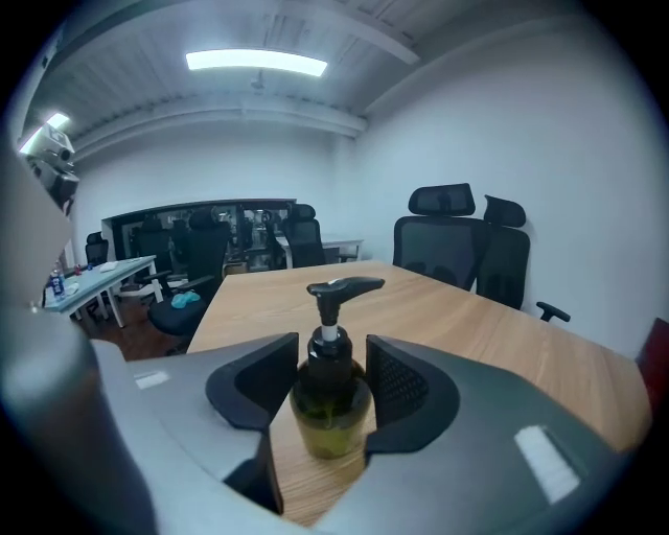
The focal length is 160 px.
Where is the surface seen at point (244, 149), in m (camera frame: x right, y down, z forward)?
(-1.266, -1.590, 1.711)

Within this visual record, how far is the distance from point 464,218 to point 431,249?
0.634 feet

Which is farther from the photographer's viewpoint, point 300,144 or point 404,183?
point 300,144

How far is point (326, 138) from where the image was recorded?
2.066 meters

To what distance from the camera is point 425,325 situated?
26.4 centimetres

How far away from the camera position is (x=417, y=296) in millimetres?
389

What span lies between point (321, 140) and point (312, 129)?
9.38 inches

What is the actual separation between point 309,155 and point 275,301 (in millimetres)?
2421

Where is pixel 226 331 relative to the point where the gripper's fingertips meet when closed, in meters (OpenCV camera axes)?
(-0.191, 0.068, 0.133)

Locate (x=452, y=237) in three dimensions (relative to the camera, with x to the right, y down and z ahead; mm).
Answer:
(485, -114, 567)

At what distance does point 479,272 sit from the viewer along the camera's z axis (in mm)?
488

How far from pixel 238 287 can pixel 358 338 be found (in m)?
0.385

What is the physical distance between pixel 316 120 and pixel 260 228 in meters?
1.585

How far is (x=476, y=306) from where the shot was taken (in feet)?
1.016

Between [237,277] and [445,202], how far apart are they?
0.897 m

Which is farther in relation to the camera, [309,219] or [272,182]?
[272,182]

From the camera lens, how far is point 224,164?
1.666 m

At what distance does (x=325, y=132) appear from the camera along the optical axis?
2.036 m

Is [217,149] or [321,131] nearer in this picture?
[217,149]

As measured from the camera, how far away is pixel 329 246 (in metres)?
1.589

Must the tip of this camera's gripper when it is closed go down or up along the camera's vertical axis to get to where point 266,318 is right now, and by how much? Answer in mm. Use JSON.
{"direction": "down", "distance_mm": 54}

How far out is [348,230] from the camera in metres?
2.213

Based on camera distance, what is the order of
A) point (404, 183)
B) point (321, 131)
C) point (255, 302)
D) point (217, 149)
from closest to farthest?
point (255, 302), point (404, 183), point (217, 149), point (321, 131)

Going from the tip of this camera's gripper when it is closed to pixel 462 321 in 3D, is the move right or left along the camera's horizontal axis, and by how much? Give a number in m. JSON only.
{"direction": "right", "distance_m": 0.268}

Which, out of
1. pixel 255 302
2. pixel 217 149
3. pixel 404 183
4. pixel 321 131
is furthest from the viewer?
pixel 321 131

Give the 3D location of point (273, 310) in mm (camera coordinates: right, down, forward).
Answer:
(-135, 100, 322)

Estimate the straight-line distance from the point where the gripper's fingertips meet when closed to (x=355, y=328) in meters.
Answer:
0.178
